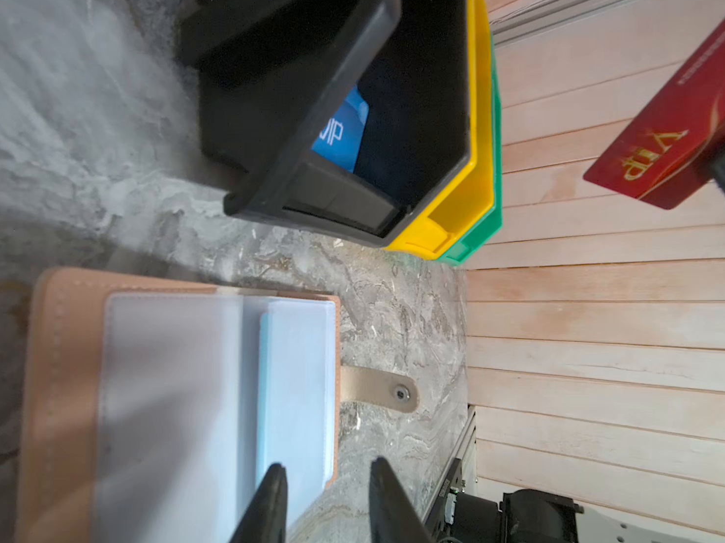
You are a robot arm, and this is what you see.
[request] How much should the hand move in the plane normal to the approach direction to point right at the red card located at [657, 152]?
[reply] In the end effector's frame, pointing the fingers straight at the red card located at [657, 152] calls for a shift of 18 cm to the right and 7 cm up.
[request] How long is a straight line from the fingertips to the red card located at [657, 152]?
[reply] The fingertips are 23 cm from the red card located at [657, 152].
